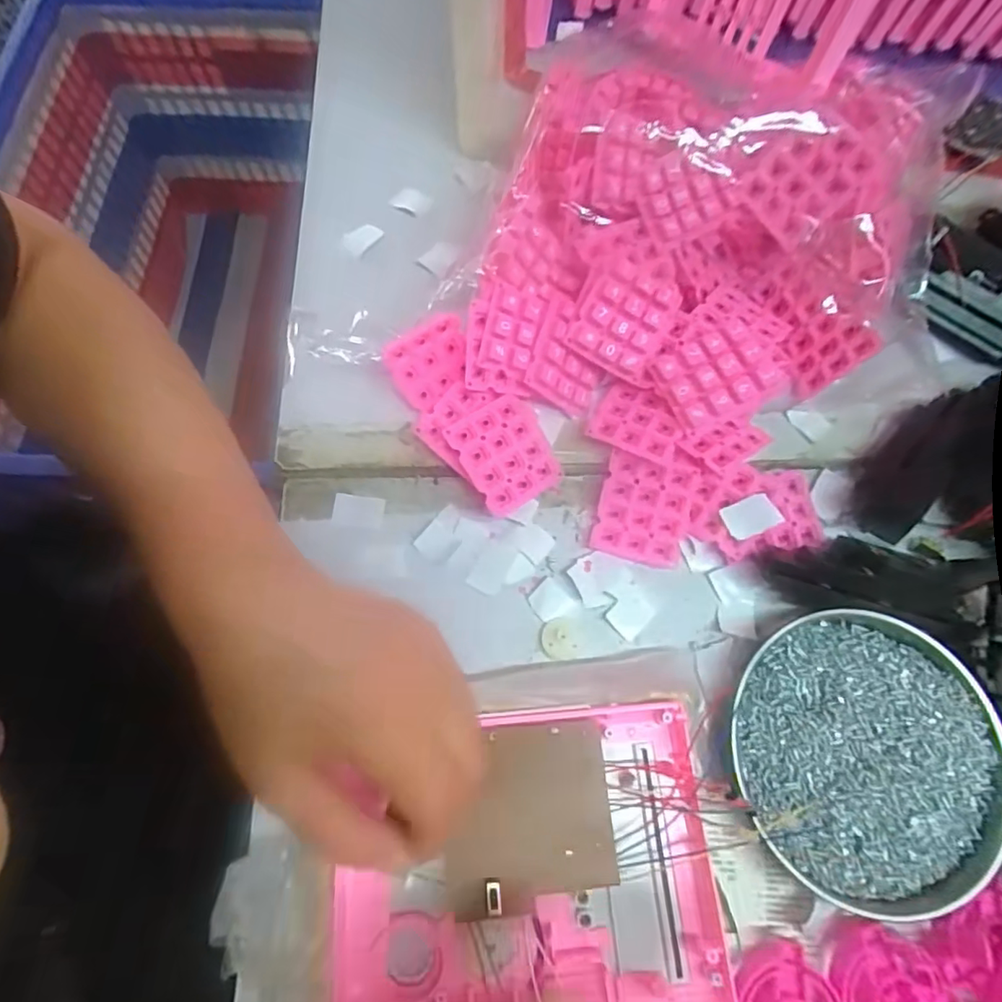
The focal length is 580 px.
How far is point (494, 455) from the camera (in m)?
0.329
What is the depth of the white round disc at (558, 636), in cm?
32.0
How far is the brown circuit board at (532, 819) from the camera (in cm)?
25.7
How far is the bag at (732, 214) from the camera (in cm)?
34.4
